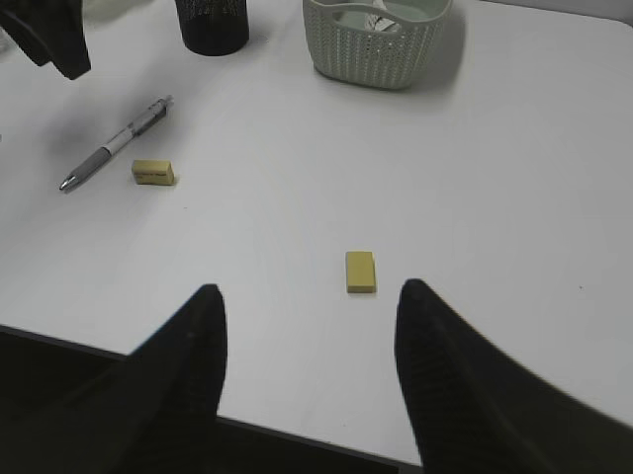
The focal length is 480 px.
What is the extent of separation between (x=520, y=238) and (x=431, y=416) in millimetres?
351

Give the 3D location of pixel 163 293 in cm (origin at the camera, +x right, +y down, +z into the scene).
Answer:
(-11.8, 5.8, 37.3)

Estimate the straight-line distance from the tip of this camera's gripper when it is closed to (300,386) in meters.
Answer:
0.230

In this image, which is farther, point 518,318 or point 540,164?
point 540,164

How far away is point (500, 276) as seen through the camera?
0.390 meters

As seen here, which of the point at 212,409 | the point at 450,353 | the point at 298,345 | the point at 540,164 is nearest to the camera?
the point at 450,353

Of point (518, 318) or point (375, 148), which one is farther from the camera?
point (375, 148)

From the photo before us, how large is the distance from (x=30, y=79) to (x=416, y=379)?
560mm

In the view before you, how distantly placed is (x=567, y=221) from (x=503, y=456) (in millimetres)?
413

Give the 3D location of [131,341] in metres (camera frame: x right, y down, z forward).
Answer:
(-0.134, 0.088, 0.350)

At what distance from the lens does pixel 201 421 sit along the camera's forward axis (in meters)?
0.097

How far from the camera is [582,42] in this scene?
58.8 cm

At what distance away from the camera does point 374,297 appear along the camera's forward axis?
37.5cm

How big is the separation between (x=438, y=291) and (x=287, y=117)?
0.777 feet

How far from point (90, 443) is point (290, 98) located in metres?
0.481

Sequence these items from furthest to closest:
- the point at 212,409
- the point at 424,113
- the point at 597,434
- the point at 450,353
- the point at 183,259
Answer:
the point at 424,113
the point at 183,259
the point at 212,409
the point at 450,353
the point at 597,434

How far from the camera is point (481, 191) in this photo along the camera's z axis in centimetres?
44.4

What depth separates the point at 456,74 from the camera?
0.548 meters

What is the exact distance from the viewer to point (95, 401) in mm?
72

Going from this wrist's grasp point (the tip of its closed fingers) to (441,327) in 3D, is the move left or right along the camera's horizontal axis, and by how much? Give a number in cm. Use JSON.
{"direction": "right", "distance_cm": 2.5}

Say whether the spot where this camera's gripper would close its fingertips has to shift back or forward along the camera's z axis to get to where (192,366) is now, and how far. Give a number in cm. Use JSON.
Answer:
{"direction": "back", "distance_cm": 3.1}

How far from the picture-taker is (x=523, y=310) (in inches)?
14.65

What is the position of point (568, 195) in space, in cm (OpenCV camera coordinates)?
(22.6, -2.1, 44.4)

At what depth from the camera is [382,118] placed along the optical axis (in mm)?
502

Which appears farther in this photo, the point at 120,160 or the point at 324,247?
the point at 120,160

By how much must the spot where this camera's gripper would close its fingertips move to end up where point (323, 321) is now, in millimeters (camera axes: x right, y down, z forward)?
(5, 51, 241)

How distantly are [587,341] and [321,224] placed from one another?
220 mm
